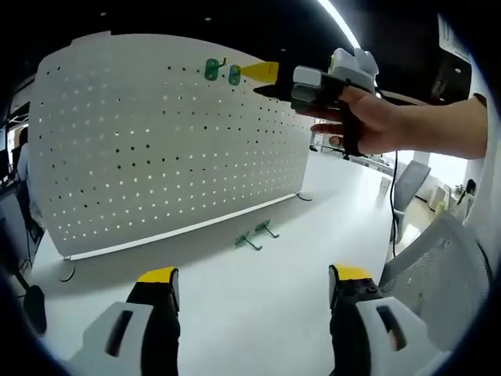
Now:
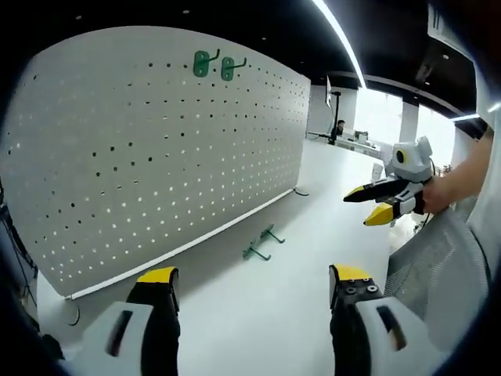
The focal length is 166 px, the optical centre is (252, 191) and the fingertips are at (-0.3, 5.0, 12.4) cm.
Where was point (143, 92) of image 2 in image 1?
[160, 89]
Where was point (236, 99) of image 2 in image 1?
[242, 101]
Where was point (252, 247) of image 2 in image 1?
[245, 236]
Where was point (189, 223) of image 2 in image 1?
[191, 208]
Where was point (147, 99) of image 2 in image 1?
[163, 95]
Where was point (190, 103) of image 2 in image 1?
[200, 103]
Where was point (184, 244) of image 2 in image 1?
[184, 227]
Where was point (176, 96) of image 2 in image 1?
[188, 96]
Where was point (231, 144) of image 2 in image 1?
[235, 142]
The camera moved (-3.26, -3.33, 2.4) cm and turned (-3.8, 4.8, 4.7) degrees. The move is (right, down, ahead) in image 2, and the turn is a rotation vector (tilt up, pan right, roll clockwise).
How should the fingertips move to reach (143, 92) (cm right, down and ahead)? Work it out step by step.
In image 1: (160, 89)
Lens distortion: too large to triangulate
Depth by eye ≈ 14.5 cm
Right of the camera ≈ -13.5 cm
Down from the camera ≈ -12.3 cm
From the fingertips = (right, down, depth) - fingertips = (-13.5, -12.3, 14.5) - (-0.3, 5.0, 12.4) = (-13.2, -17.3, 2.1) cm
Between the fingers? no
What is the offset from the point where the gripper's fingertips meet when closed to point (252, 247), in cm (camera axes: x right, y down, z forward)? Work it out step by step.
In image 1: (245, 236)
Lens distortion: small
Without the rotation = (245, 236) rotated by (3.8, -4.8, -4.7) degrees = (234, 226)
Shift in y = 226 - 247 = -21 px
Pixels from centre = 226 - 191 = 35 px
Depth = (focal length * move down - pixels from centre * move ahead) / shift = (166 * (-3.33) - 35 * 2.4) / (-21) = (-552.78 - 84) / (-21) = -636.78 / (-21) = 30.3 cm
Right of the camera ≈ 0.0 cm
Down from the camera ≈ 10.6 cm
From the fingertips = (right, down, depth) - fingertips = (0.0, 10.6, 30.3) - (-0.3, 5.0, 12.4) = (0.3, 5.6, 17.9) cm
Between the fingers? no
